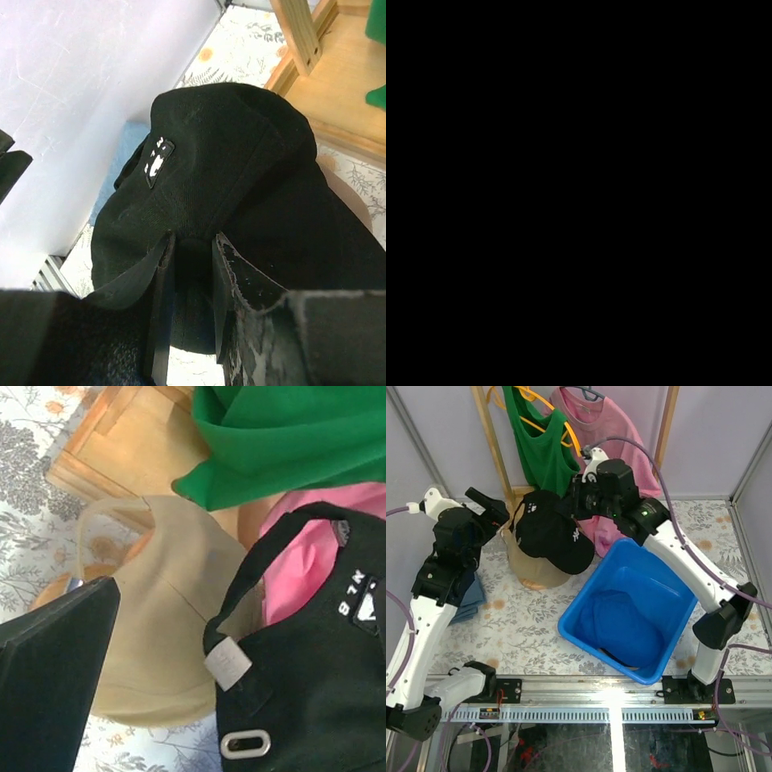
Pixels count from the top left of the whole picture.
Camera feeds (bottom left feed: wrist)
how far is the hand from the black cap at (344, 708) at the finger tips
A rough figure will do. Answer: Right now, the black cap at (344, 708) is 0.09 metres from the gripper tips.
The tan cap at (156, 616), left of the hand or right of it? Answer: With respect to the fingers, the tan cap at (156, 616) is located on the left.
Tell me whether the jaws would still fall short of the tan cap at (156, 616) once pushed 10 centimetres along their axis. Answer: nope
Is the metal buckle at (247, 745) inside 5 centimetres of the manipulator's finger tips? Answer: nope
